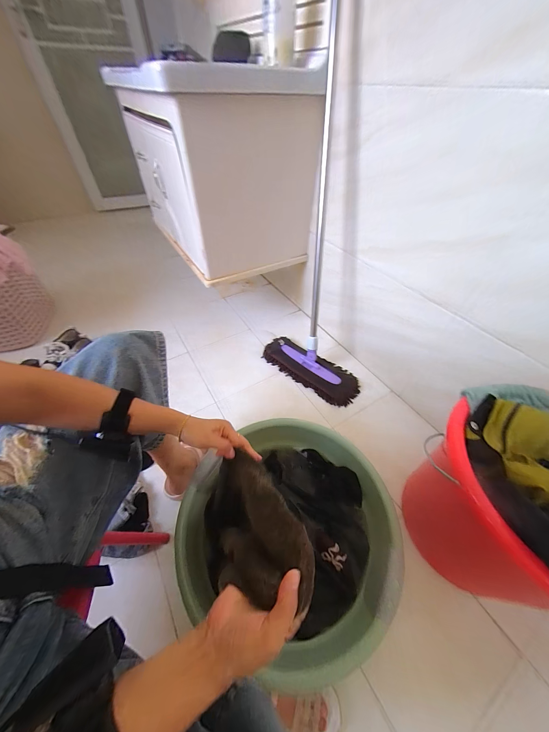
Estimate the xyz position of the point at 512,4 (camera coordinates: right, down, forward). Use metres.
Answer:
(0.545, -0.828, 0.572)

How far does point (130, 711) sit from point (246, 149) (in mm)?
1239

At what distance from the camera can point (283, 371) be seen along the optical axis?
102.4 cm

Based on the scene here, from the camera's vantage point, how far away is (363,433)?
888 millimetres

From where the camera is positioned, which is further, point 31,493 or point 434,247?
point 434,247

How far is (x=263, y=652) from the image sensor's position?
0.716ft

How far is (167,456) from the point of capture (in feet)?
2.034

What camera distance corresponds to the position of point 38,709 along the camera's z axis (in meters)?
0.202

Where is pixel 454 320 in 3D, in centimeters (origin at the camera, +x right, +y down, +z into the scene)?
(49.9, -12.6, 69.2)

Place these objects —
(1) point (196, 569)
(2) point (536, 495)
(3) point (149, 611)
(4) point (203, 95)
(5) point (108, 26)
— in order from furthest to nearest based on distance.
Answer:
1. (5) point (108, 26)
2. (4) point (203, 95)
3. (3) point (149, 611)
4. (1) point (196, 569)
5. (2) point (536, 495)

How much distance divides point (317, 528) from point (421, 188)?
0.908 m

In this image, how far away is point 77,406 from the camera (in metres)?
0.348

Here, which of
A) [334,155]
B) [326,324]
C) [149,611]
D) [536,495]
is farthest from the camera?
[326,324]

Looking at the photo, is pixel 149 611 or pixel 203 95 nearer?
pixel 149 611

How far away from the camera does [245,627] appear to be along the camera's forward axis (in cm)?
23.2

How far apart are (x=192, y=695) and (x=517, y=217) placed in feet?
2.950

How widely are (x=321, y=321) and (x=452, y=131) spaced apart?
707mm

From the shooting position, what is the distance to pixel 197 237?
3.196 feet

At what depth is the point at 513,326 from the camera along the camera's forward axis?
0.593 m

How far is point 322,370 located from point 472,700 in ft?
2.777

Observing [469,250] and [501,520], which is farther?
[469,250]

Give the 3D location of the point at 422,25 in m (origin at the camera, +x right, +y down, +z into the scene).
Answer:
(0.338, -0.776, 0.569)

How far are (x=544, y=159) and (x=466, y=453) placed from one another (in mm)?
569
